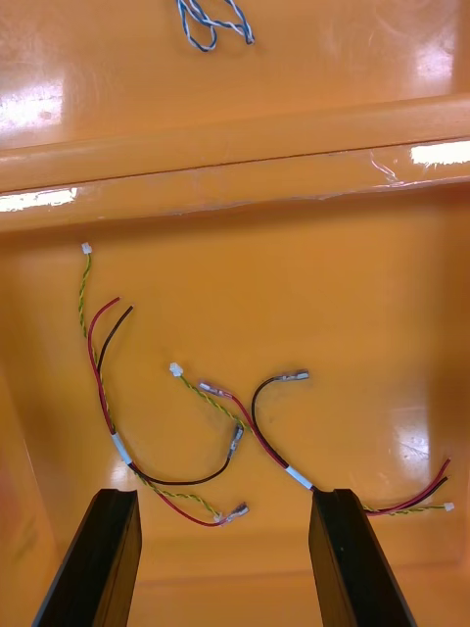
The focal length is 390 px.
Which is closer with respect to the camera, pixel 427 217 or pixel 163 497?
pixel 427 217

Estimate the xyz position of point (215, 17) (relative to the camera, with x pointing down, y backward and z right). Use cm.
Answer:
(-14.6, -18.9, -0.5)

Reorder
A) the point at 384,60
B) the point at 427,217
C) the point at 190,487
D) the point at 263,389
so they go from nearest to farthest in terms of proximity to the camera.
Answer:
the point at 384,60 < the point at 427,217 < the point at 263,389 < the point at 190,487

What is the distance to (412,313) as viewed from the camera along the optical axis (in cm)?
23.0

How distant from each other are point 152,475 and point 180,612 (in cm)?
10.5

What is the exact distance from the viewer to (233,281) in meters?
0.227

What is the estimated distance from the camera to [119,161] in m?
0.149

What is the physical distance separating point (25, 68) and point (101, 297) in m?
0.125

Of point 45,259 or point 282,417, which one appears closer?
point 45,259

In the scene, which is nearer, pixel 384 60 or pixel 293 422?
pixel 384 60

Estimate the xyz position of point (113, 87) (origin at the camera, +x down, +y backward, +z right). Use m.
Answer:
(-0.117, -0.199, -0.059)

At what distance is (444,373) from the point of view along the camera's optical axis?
240 mm

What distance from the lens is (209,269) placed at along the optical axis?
0.738 feet

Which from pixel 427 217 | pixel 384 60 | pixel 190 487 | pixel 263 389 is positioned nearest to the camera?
pixel 384 60

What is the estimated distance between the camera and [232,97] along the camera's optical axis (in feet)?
0.654

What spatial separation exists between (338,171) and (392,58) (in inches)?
3.77

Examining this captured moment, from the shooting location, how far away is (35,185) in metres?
0.152

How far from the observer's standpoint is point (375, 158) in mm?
147

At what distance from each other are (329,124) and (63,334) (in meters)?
0.188

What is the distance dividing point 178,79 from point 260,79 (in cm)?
4.2

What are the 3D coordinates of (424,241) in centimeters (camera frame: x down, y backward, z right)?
(-4.1, -21.9, 11.3)

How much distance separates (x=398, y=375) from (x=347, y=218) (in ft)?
0.339

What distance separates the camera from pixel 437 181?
14.9 centimetres
